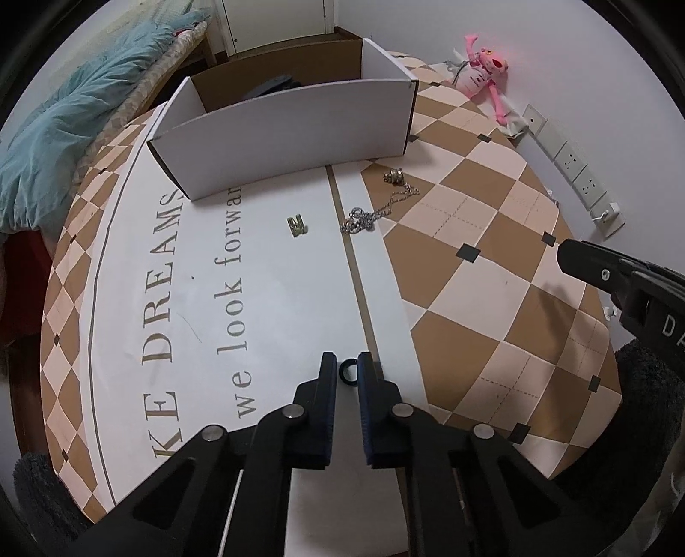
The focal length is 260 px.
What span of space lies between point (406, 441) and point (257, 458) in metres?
0.045

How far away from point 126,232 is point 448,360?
0.278 metres

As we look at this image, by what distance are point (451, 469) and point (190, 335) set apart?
0.154 m

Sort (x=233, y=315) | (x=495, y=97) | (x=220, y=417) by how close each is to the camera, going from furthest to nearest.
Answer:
(x=495, y=97) → (x=233, y=315) → (x=220, y=417)

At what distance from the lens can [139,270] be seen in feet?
0.528

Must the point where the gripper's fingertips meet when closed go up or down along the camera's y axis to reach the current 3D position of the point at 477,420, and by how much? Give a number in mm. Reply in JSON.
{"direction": "down", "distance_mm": 38}

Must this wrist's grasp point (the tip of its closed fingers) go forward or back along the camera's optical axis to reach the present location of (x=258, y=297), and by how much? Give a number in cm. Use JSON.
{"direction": "forward", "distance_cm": 2.0}

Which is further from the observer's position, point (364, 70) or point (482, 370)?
point (364, 70)

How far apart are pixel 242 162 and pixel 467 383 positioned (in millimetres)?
205

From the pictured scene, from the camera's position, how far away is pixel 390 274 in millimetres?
154

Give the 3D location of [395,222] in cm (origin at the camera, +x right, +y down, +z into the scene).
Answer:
(3.4, -4.5, 16.7)

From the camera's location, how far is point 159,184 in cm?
19.4

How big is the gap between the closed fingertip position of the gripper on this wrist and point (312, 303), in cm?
3.7

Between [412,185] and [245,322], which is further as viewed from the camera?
[412,185]

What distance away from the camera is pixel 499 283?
150 mm

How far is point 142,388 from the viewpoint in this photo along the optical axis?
130mm

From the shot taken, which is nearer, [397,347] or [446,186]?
[397,347]

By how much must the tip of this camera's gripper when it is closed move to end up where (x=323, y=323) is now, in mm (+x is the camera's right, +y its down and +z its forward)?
(-11, -17, 14)

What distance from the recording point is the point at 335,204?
17.3 cm

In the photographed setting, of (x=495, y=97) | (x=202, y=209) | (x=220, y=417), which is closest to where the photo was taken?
(x=220, y=417)

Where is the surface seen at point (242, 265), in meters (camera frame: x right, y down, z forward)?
(-0.065, -0.016, 0.158)

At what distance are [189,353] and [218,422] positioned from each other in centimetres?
4.6

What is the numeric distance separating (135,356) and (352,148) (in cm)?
21.8

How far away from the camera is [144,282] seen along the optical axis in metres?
0.157

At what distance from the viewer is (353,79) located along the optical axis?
0.684 ft

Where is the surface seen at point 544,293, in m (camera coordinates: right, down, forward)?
(0.141, 0.001, 0.146)

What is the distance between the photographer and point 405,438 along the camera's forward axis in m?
0.072
